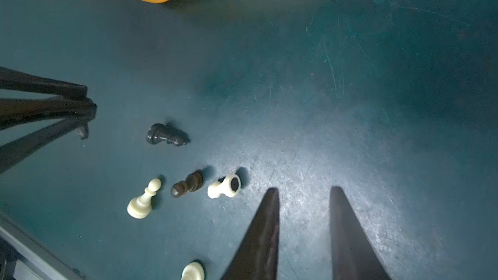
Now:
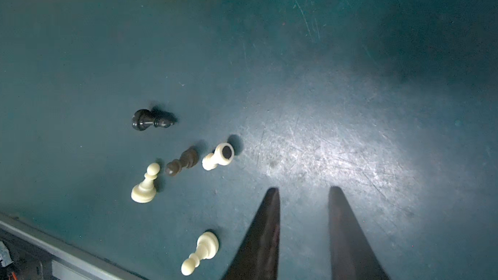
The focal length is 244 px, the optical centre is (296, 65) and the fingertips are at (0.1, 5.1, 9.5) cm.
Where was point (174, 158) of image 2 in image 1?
[180, 179]
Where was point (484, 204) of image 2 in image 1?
out of view
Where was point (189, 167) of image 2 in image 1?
[193, 191]
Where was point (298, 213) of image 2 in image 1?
[293, 262]
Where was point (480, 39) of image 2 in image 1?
[491, 129]
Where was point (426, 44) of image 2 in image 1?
[441, 122]
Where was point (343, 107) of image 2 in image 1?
[356, 164]
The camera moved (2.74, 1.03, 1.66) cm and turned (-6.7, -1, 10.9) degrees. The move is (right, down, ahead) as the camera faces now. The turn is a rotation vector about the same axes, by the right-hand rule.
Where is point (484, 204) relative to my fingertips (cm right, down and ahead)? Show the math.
Same point in image 1: out of view, so can't triangulate
Depth ~ 16.1 cm
Right of the camera ~ 12.4 cm
Down from the camera ~ 8.6 cm
Offset = (right, down, depth) - fingertips = (12.4, 8.6, 16.1) - (0.1, 5.1, 9.5) = (12.3, 3.5, 6.6) cm
Would the fingertips close on that exact spot? no
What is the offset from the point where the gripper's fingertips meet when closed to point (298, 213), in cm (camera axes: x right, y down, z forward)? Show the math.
Same point in image 1: (293, 262)
Lens distortion: small
Corrected for the turn = (293, 262) rotated by (6.7, 1, -10.9) degrees = (329, 216)
Shift in x = 329 - 298 = 31 px
Pixels from centre = 329 - 296 = 33 px
Depth = (focal length * move right - pixels from centre * move ahead) / shift = (244 * 2.74 - 33 * 1.66) / 31 = (668.56 - 54.78) / 31 = 613.78 / 31 = 19.8 cm
Right of the camera ~ 0.2 cm
Down from the camera ~ 11.3 cm
Offset = (right, down, depth) - fingertips = (0.2, 11.3, 19.8) - (0.1, 5.1, 9.5) = (0.1, 6.2, 10.3) cm
Would the fingertips close on that exact spot? no
